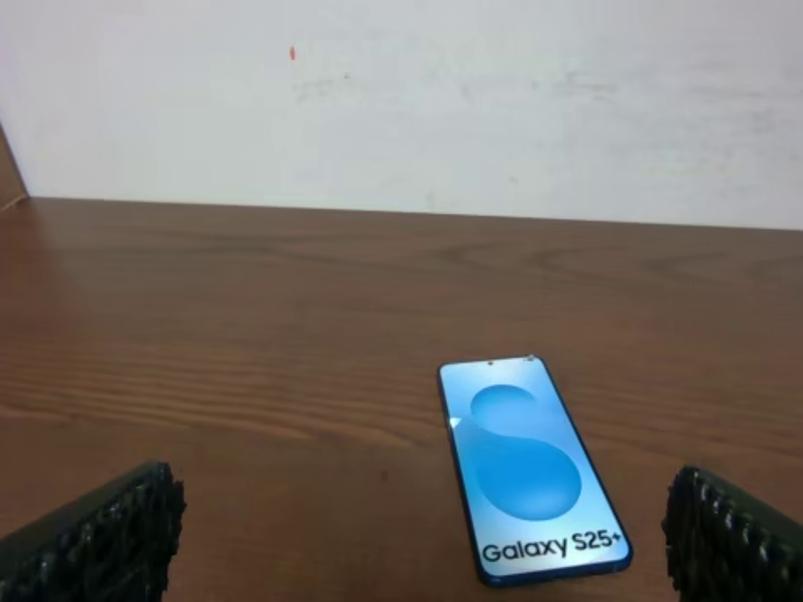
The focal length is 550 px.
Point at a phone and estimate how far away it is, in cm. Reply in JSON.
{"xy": [549, 535], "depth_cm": 26.1}
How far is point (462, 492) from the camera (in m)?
0.285
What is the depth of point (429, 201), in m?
0.607
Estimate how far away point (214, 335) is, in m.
0.414
